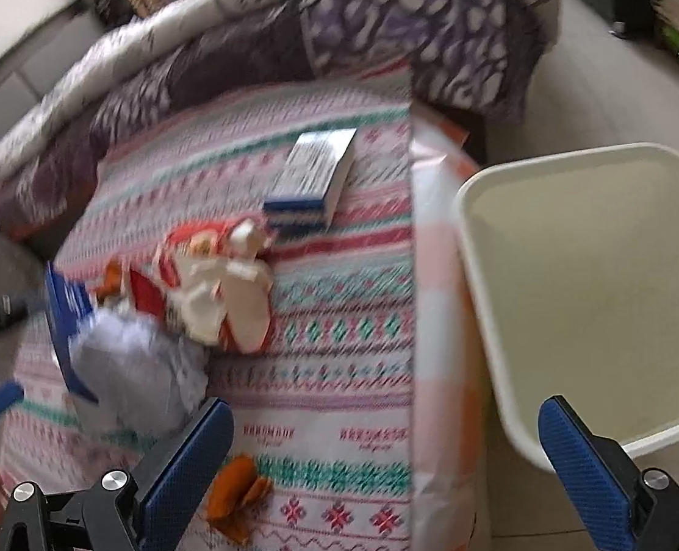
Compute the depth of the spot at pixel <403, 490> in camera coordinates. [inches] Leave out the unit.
6.9
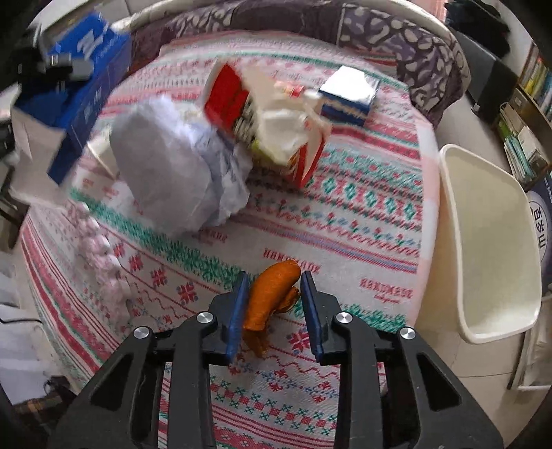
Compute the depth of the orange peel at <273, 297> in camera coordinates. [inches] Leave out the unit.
4.3
